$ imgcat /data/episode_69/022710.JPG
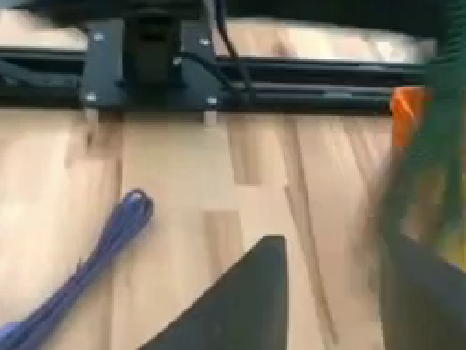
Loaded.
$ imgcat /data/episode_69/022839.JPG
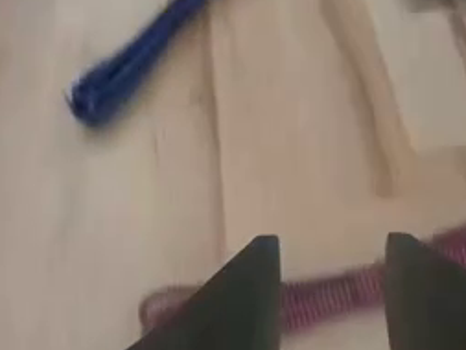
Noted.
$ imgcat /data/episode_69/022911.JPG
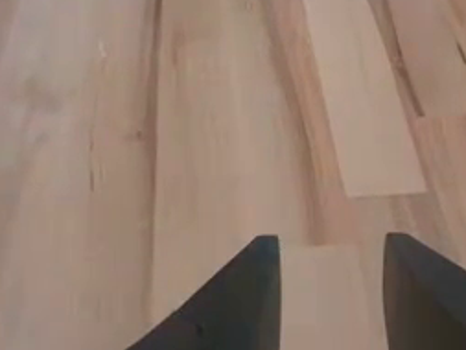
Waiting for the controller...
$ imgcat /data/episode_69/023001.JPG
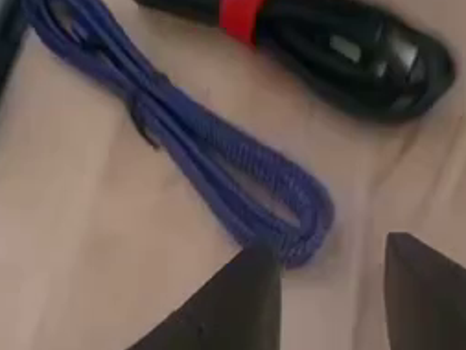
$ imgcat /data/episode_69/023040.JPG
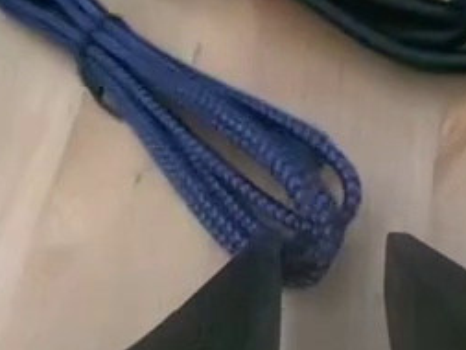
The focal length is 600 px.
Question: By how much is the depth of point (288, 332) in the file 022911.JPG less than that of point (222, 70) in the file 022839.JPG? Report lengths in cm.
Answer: 7.5 centimeters

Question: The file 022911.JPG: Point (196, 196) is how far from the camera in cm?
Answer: 29.5 centimeters

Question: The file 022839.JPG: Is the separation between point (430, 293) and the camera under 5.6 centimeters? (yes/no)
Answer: no

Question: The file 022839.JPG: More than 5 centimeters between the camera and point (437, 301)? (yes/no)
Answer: yes

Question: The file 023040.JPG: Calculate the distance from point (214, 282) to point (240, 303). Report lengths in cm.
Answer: 0.7 centimeters

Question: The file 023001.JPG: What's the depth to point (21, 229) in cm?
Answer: 21.3 centimeters

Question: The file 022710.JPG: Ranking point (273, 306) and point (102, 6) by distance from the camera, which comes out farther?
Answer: point (102, 6)

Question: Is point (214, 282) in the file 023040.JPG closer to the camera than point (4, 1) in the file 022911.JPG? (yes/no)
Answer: yes

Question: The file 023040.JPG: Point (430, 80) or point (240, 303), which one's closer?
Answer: point (240, 303)

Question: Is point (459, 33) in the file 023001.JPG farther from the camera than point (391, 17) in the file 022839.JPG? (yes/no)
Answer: no

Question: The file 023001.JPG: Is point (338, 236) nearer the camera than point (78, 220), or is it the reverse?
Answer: point (338, 236)

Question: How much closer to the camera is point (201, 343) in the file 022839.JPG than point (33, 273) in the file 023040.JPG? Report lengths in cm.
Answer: 7.7 centimeters

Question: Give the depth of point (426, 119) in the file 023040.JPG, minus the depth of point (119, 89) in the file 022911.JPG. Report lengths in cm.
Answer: -22.1 centimeters

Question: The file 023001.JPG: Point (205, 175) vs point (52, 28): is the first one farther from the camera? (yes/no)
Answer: no

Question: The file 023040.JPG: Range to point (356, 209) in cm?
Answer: 11.5 centimeters

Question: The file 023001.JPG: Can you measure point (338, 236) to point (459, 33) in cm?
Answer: 7.9 centimeters

